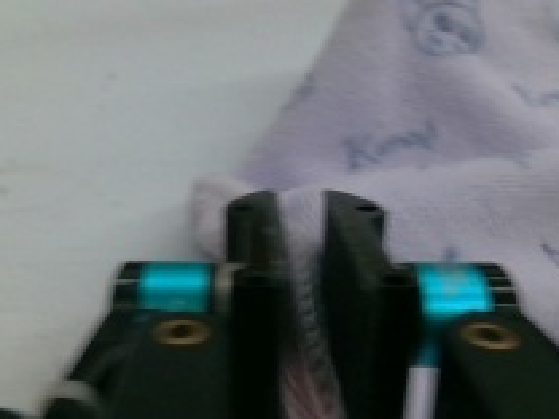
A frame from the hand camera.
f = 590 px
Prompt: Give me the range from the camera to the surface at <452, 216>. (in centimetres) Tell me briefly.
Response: Roughly 14.7 cm.

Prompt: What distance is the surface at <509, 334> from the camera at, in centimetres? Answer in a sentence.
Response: I'd estimate 7.1 cm.

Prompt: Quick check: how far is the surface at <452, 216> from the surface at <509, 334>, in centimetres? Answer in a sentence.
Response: That's roughly 7.9 cm.

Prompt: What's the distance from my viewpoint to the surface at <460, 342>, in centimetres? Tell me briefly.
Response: Close to 7.0 cm.

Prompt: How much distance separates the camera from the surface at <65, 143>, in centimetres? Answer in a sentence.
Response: The camera is 18.0 cm from the surface at <65, 143>.

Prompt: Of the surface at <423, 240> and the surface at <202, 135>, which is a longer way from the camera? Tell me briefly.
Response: Farther: the surface at <202, 135>

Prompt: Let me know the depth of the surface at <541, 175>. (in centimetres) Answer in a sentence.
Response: It's about 15.7 cm away.

